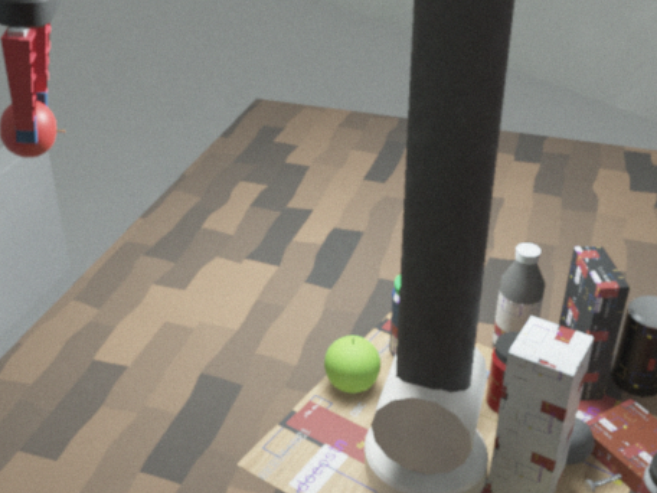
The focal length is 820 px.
At what distance from the camera does the can at 646,346 appear in cm? Format: JSON
Answer: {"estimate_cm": 103.8}
At what distance from the camera does the box at 538,412 appear in cm? Format: JSON
Answer: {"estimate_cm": 85.7}
At what distance from the camera does the spot at pixel 6,33 appear in cm? Format: JSON
Answer: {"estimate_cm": 77.9}
At what distance from the camera does the spot at pixel 36,121 appear in cm? Format: JSON
Answer: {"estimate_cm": 85.0}
At what distance from the camera does the spot at pixel 10,167 appear in cm? Format: JSON
Answer: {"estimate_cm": 221.5}
